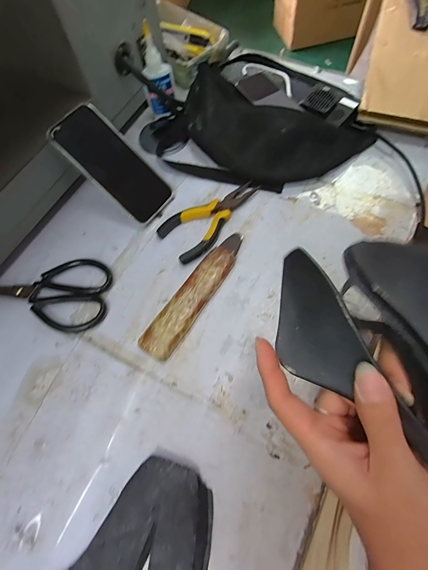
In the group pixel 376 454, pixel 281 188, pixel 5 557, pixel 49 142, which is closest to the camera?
pixel 376 454

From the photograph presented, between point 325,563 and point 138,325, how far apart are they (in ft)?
1.366

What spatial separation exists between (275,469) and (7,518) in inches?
10.82

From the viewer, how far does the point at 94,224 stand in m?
0.455

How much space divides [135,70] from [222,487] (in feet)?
1.795

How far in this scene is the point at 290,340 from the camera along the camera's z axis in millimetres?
247

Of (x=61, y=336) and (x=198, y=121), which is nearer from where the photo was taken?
(x=61, y=336)

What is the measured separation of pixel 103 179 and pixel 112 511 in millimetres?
382

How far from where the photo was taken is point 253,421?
0.338 m

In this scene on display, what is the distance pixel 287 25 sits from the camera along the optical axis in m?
1.803

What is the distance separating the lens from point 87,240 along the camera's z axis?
44.4 centimetres

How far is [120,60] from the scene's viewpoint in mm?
450

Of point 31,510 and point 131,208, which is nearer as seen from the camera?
point 31,510

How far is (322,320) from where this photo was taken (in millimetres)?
239

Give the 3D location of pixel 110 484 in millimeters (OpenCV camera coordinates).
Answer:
(-106, 205, 322)

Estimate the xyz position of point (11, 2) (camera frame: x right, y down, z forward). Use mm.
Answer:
(-233, -325, 361)

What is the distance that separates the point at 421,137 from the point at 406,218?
0.151m

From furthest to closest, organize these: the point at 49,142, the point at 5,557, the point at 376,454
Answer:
the point at 49,142 → the point at 5,557 → the point at 376,454

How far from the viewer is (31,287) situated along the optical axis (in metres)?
0.407

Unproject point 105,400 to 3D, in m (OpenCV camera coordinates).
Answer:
(-0.123, 0.131, 0.355)

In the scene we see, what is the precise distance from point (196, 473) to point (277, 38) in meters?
2.422

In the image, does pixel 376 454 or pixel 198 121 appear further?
pixel 198 121

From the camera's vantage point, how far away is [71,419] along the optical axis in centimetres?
35.0
